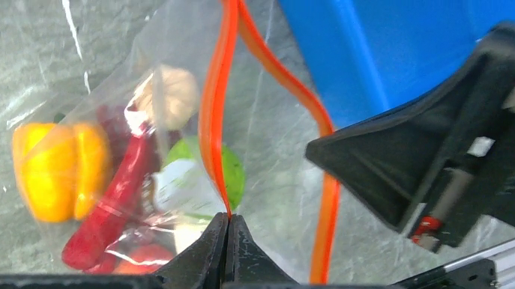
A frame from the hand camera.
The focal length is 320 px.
Question: Is the pepper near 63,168 thinner than 11 cm across? True or false?
Answer: True.

Question: Hey, the place where the bag near 131,172 is: how would the pepper near 63,168 have to move to get there, in the camera's left/right, up/down and forward/back? In centimetres, please. Count right and up and forward as positive.
Answer: (4.6, -0.2, 1.6)

